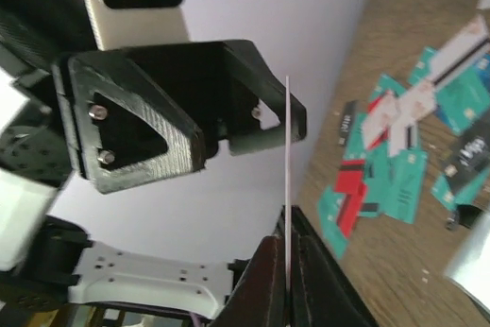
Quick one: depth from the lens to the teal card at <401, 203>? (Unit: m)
0.446
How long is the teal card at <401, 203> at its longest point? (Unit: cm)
8.7
